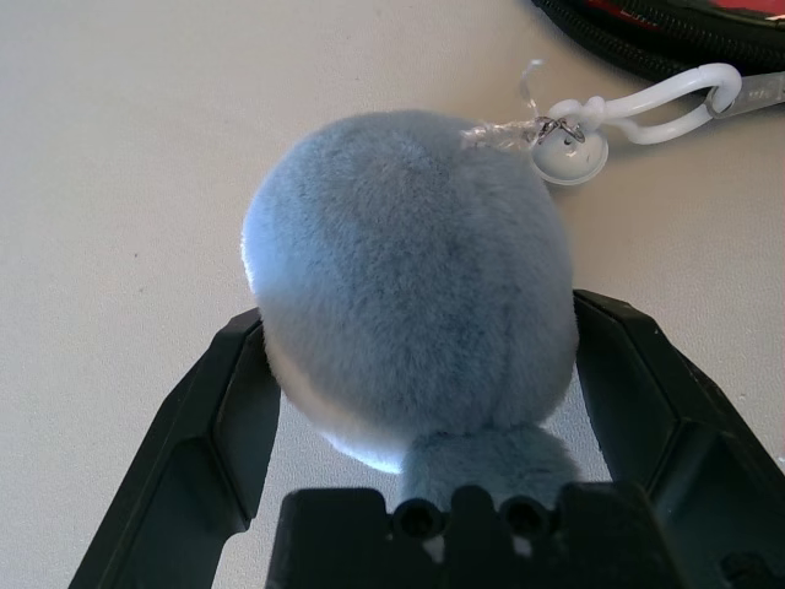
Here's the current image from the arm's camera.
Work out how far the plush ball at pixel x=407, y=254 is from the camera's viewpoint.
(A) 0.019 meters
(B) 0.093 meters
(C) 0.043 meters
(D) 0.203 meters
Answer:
B
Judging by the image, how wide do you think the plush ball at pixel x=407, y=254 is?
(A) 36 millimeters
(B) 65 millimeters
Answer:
B
